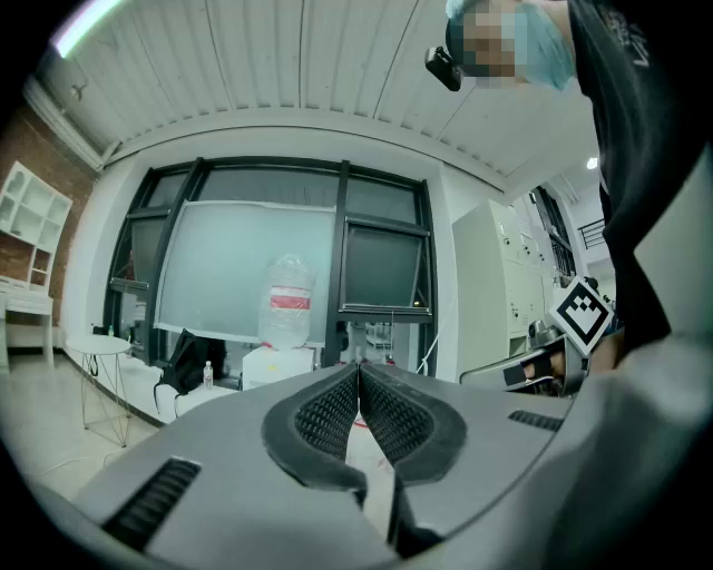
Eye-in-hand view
Query: At which pixel can you see the dispenser, and how far away, in m?
Result: column 277, row 363, 0.67 meters
Query: Please compute the straight-line distance between the spot at column 400, row 298 and the spot at column 383, row 166. (in m) Tell me briefly.
Result: Somewhere around 1.54 meters.
